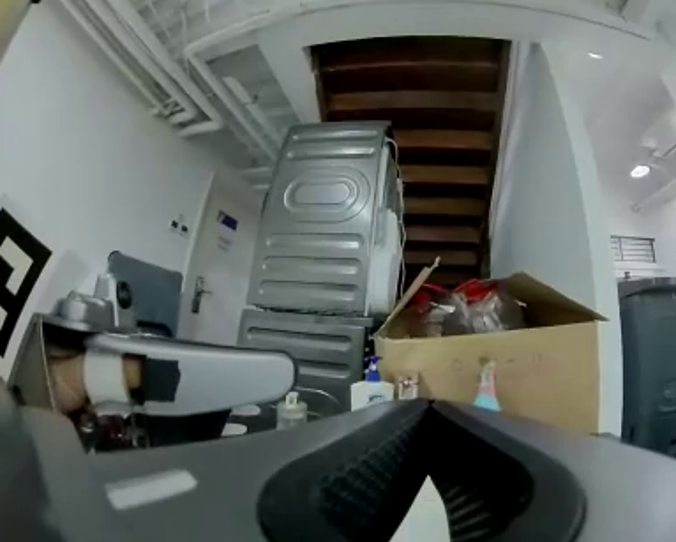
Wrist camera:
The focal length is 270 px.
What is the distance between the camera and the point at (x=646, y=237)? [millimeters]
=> 3312 mm
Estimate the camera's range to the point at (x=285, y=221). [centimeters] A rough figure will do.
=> 109 cm
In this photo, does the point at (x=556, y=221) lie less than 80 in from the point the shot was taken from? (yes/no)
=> Yes
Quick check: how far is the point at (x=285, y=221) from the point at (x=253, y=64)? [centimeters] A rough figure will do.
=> 150 cm
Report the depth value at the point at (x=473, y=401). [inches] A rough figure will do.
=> 19 in
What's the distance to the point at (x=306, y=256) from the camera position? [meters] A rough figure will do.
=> 1.02 m
